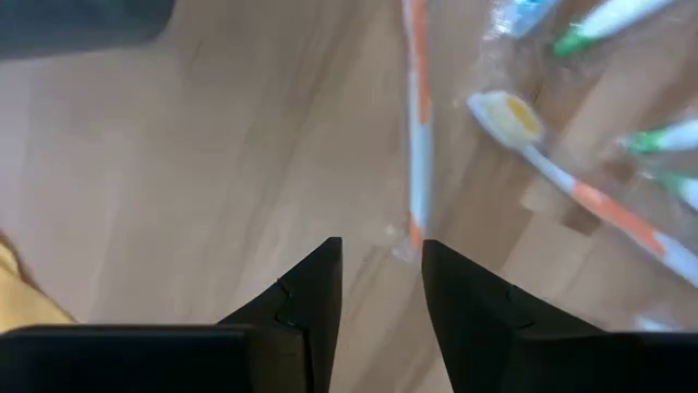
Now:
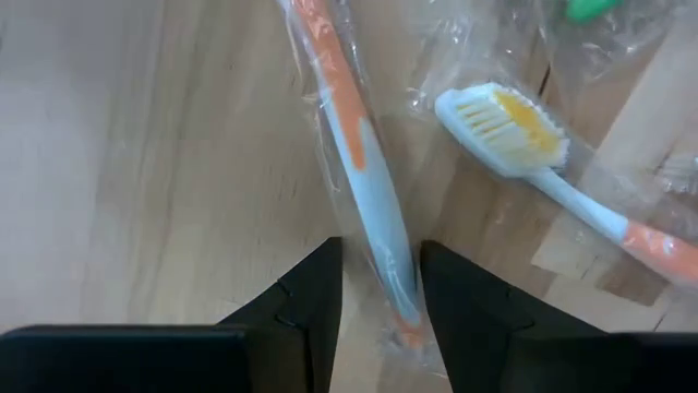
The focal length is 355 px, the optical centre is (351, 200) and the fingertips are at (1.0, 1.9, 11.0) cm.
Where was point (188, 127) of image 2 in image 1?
[319, 102]
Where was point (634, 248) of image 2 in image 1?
[580, 198]
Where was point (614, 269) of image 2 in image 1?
[568, 211]
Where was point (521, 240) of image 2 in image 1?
[513, 187]
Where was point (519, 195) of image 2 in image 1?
[513, 159]
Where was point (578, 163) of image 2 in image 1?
[549, 142]
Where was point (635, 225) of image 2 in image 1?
[580, 183]
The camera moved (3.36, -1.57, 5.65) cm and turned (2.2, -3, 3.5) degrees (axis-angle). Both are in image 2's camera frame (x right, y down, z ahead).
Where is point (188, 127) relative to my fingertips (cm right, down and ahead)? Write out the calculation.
In image 1: (319, 102)
Lens distortion: small
Without the rotation = (319, 102) rotated by (-2.2, 3, -3.5) degrees = (332, 118)
Parallax in x = 332 - 188 = 144 px
Pixels from centre = 332 - 351 = -19 px
Depth = (focal length × move right - pixels from centre × move ahead) / parallax = (355 × 3.36 - (-19) × 5.65) / 144 = (1192.8 - (-107.35)) / 144 = 1300.15 / 144 = 9.0 cm
Right of the camera = (x - centre x) × depth / focal length = (188 - 351) × 9.0 / 355 = -4.1 cm
Down from the camera = (y - centre y) × depth / focal length = (127 - 200) × 9.0 / 355 = -1.9 cm
From the fingertips = (right, down, depth) - fingertips = (-4.1, -1.9, 9.0) - (1.0, 1.9, 11.0) = (-5.1, -3.8, -2.0) cm
Is that point where the fingertips would close? no
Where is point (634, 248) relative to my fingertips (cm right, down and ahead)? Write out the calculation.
In image 1: (580, 198)
Lens distortion: small
Without the rotation = (580, 198) rotated by (-2.2, 3, -3.5) degrees = (607, 197)
Parallax in y = 197 - 248 = -51 px
Pixels from centre = 197 - 200 = -3 px
Depth = (focal length × move down - pixels from centre × move ahead) / parallax = (355 × (-1.57) - (-3) × 5.65) / (-51) = (-557.35 - (-16.95)) / (-51) = -540.4 / (-51) = 10.6 cm
Right of the camera ≈ 8.6 cm
Down from the camera ≈ 1.5 cm
From the fingertips = (right, down, depth) - fingertips = (8.6, 1.5, 10.6) - (1.0, 1.9, 11.0) = (7.6, -0.4, -0.4) cm
Is that point where the fingertips would close? no
